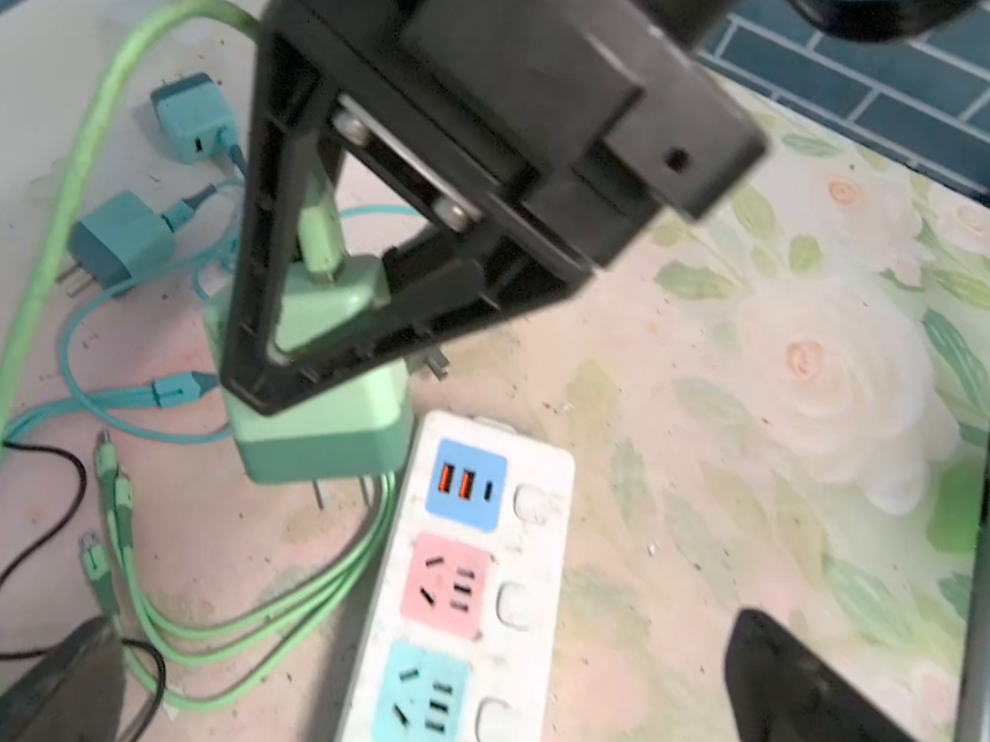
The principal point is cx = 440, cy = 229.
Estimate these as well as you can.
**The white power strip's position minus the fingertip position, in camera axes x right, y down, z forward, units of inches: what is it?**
(0.5, 4.1, 6.0)

